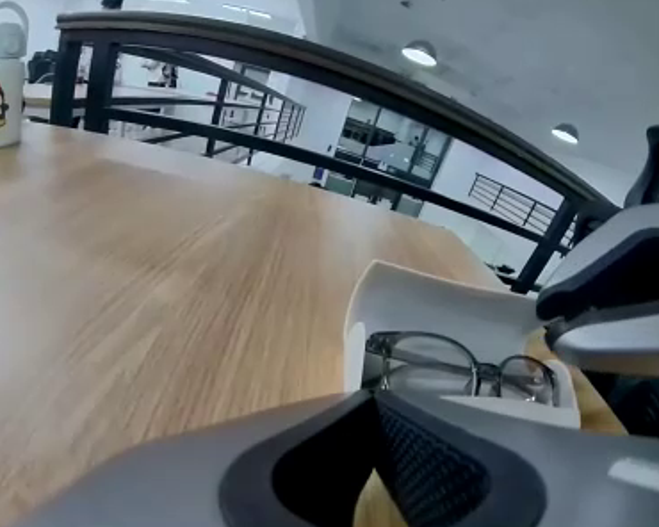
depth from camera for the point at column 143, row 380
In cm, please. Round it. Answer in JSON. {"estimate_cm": 11}
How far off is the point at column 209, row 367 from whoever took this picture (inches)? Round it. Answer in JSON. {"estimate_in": 5}
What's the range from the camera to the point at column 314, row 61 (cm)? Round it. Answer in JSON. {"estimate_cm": 48}
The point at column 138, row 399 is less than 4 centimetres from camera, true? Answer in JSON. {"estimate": false}
